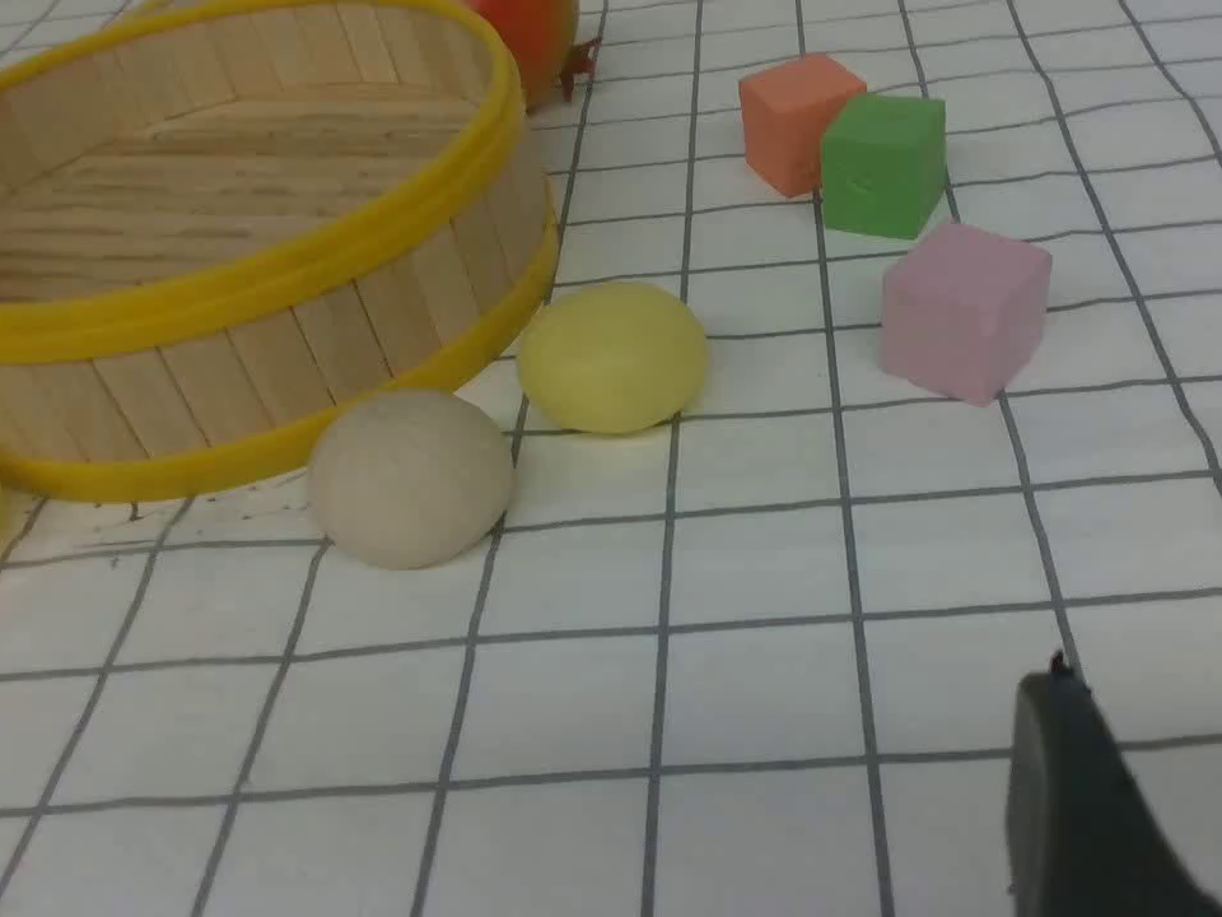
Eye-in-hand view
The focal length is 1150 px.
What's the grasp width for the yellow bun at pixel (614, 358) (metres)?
Probably around 0.054 m.

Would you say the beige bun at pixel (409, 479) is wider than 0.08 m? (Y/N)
N.

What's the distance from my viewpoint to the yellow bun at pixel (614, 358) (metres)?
Close to 0.317 m.

